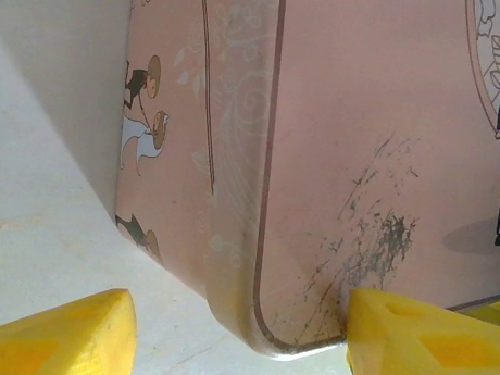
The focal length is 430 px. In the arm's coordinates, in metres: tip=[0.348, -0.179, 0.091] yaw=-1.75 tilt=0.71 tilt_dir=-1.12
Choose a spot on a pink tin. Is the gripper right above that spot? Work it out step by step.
Pink tin: pixel (407, 54)
Where the gripper would land: (240, 310)
Error right in the image ≈ 0.043 m
Error up in the image ≈ 0.058 m
Image right, in the arm's axes = (cos(yaw), sin(yaw)) = (cos(-1.75), sin(-1.75)) = (-0.178, -0.984)
Image up, in the arm's axes = (-sin(yaw), cos(yaw)) = (0.984, -0.178)
Move = error right · image right + error up · image up = 0.043 · (-0.178, -0.984) + 0.058 · (0.984, -0.178) = (0.049, -0.053) m
New position = tip + move = (0.348, -0.179) + (0.049, -0.053) = (0.397, -0.232) m
Distance to move = √(0.049² + (-0.053)²) = 0.072 m
Lined up (within 0.02 m)? 0.072 ≥ 0.02, so no
